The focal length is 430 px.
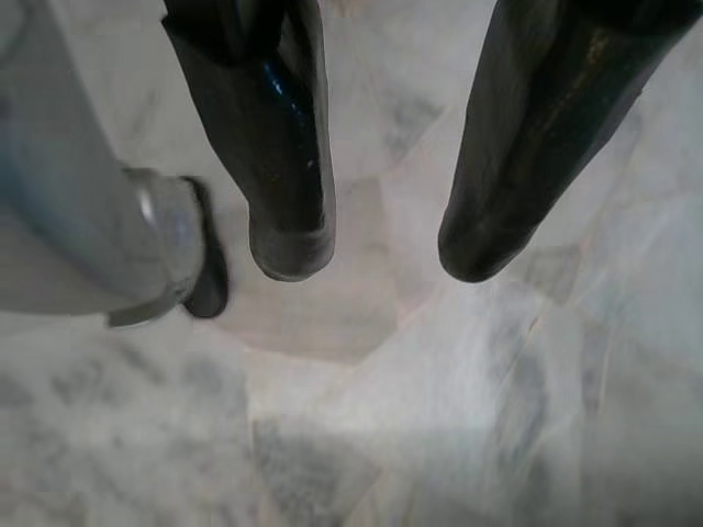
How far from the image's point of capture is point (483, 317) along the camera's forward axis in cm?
62.4

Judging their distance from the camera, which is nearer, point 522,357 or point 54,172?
point 54,172

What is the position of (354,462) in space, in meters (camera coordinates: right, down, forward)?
(-0.001, 0.264, 0.588)

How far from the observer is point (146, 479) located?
0.562 meters

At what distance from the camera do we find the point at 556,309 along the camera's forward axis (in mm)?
637

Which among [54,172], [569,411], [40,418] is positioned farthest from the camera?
[569,411]

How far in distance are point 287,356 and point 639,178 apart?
0.600 metres

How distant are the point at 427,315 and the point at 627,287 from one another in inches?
12.39

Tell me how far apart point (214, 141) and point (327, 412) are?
1.870 feet

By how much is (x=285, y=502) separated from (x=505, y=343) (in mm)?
374

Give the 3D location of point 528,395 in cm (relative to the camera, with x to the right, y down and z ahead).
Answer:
(25.0, 18.4, 62.2)

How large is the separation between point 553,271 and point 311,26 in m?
0.651

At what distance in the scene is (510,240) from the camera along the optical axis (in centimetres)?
8.1

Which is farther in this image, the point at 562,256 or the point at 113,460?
the point at 562,256

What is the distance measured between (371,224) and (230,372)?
280 millimetres

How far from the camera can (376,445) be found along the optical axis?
0.593m

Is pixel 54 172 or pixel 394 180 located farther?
pixel 394 180

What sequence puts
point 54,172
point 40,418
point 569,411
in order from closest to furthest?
point 54,172, point 40,418, point 569,411

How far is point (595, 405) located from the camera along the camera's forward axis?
2.077 feet

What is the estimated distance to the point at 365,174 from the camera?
61.7cm

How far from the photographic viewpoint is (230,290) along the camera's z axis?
0.589 m

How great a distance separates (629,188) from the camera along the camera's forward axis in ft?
2.187

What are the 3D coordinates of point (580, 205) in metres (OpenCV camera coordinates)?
(0.342, -0.095, 0.655)
